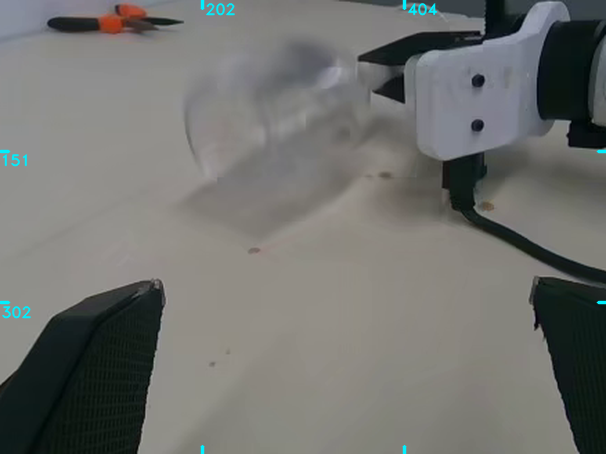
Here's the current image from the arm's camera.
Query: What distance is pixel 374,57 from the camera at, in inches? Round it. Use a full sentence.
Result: Pixel 374,57 lies at roughly 13 inches from the camera.
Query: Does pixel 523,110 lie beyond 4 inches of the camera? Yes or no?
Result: Yes.
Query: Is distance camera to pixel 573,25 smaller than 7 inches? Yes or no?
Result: No.
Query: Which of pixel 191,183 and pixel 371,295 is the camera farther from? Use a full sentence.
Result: Seen from the camera, of pixel 191,183 and pixel 371,295 the further one is pixel 191,183.
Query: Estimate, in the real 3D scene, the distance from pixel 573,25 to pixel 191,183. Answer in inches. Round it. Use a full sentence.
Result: In the real scene, pixel 573,25 and pixel 191,183 are separated by 8 inches, point to point.
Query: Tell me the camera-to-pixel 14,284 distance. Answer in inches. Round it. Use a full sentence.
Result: The camera is separated from pixel 14,284 by 9 inches.
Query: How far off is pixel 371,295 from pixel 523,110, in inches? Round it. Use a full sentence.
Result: distance from pixel 523,110 to pixel 371,295 is roughly 5 inches
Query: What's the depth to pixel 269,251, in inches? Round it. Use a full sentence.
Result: Pixel 269,251 sits 10 inches from the camera.
